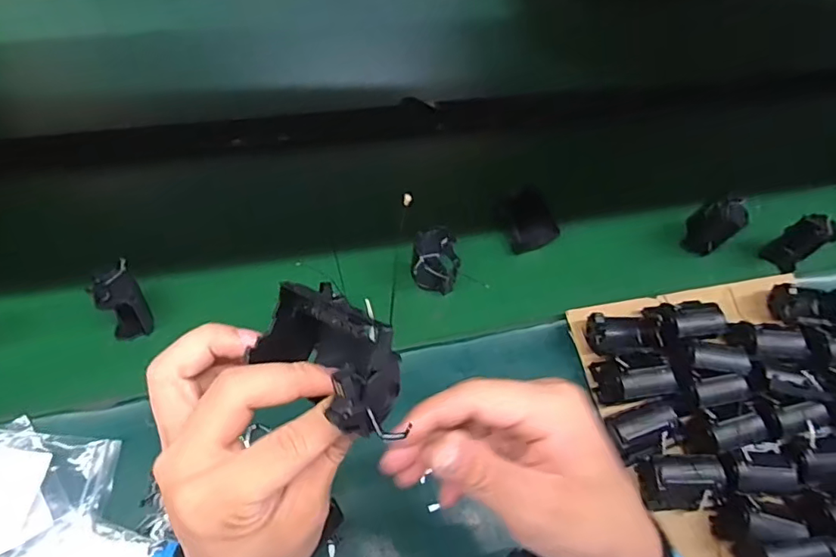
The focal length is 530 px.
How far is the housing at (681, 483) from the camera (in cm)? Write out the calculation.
Edges: (639, 483), (728, 482)
Actual span ≈ 8.4 cm
Apparent span = √((728 - 639)² + (483 - 482)²) = 89 px
Depth = focal length × actual span / apparent span = 530 × 8.4 / 89 = 50.0 cm
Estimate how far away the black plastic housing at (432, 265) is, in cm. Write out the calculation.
Edges: (441, 227), (441, 294)
Actual span ≈ 7.3 cm
Apparent span = 294 - 227 = 67 px
Depth = focal length × actual span / apparent span = 530 × 7.3 / 67 = 57.7 cm
